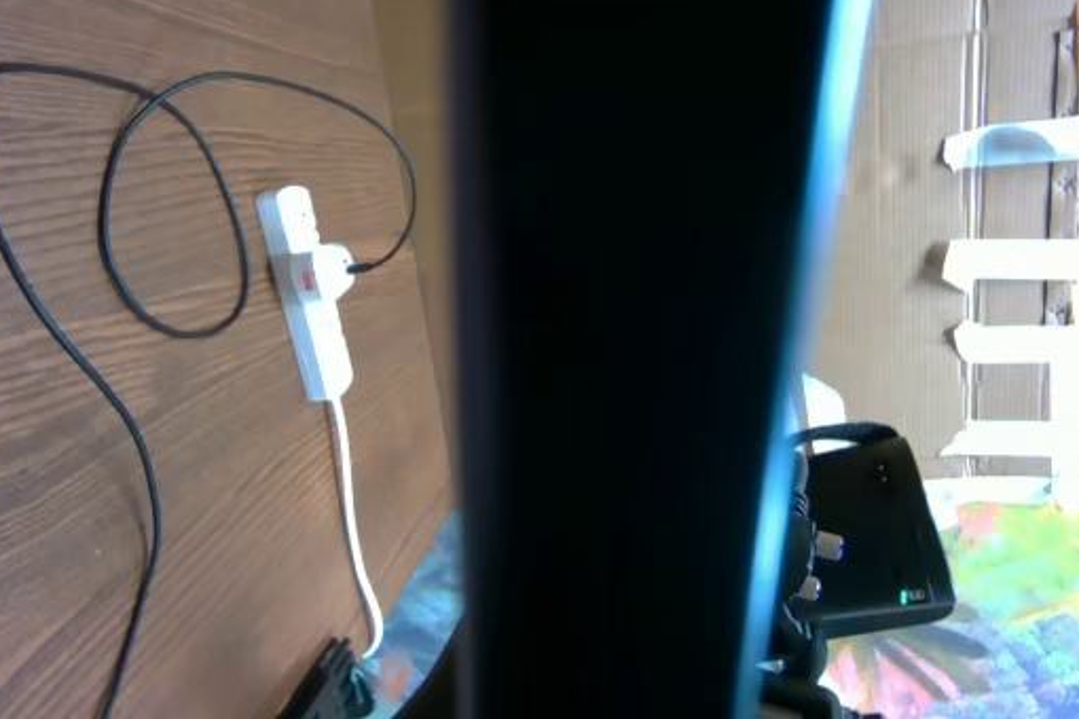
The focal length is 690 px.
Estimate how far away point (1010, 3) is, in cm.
78.6
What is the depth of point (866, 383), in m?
0.931
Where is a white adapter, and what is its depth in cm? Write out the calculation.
Position in the image: (309, 263)
Edges: (291, 187), (346, 389)
Span in the image = √((346 - 291)² + (389 - 187)²) = 209 px
True span ≈ 20.4 cm
Distance from the camera = focal length × true span / span in the image = 690 × 20.4 / 209 = 67.3 cm
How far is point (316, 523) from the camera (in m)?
0.664
